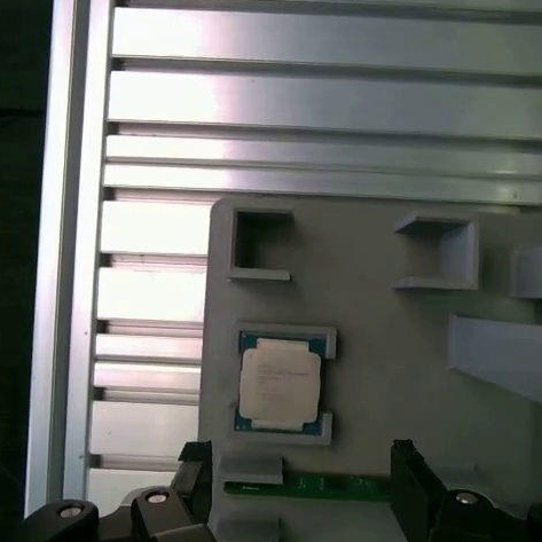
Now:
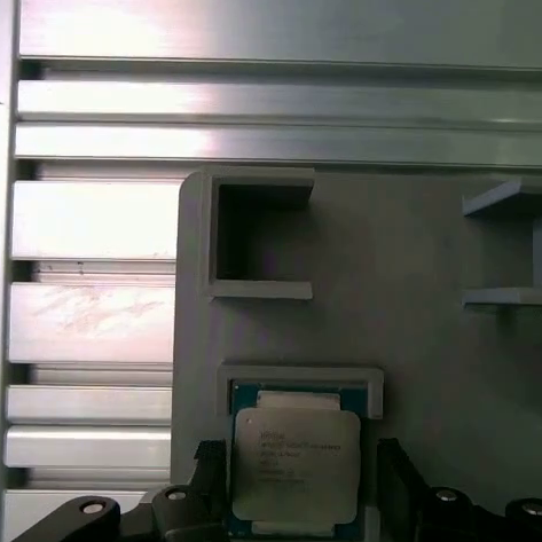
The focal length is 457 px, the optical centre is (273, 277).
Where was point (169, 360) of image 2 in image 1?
[201, 319]
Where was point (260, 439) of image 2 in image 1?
[258, 368]
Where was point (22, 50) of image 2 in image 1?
[110, 116]
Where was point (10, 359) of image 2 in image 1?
[98, 317]
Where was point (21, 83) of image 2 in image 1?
[108, 137]
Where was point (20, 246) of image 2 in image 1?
[104, 244]
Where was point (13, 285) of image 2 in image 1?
[100, 270]
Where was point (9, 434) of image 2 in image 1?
[96, 366]
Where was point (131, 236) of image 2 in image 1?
[178, 239]
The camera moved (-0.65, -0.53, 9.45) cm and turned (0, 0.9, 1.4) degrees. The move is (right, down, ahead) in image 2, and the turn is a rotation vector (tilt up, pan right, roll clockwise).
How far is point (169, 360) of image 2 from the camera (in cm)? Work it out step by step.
In image 1: (201, 319)
Lens distortion: small
Without the rotation = (201, 319) rotated by (0, -0.9, -1.4) degrees = (195, 321)
Disparity in y = 321 - 360 = -39 px
Pixels from centre = 321 - 277 = 44 px
Depth = (focal length · move down - pixels from centre · move ahead) / disparity = (457 · (-0.53) - 44 · 9.45) / (-39) = (-242.21 - 415.8) / (-39) = -658.01 / (-39) = 16.9 cm
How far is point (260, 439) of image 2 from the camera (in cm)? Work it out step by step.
In image 1: (258, 368)
Lens distortion: small
Without the rotation = (258, 368) rotated by (0, -0.9, -1.4) degrees = (253, 368)
Disparity in y = 368 - 439 = -71 px
Pixels from centre = 368 - 277 = 91 px
Depth = (focal length · move down - pixels from centre · move ahead) / disparity = (457 · (-0.53) - 91 · 9.45) / (-71) = (-242.21 - 859.95) / (-71) = -1102.16 / (-71) = 15.5 cm
